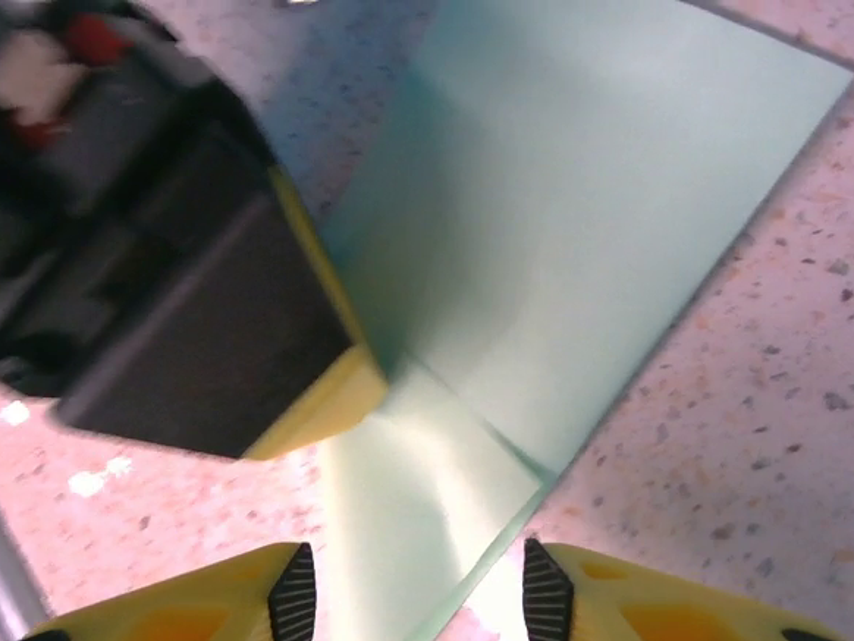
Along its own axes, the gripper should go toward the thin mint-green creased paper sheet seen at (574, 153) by 37 mm to the right and 56 mm up.
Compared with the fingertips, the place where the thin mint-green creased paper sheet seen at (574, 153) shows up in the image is higher.
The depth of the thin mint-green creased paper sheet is 137 mm.
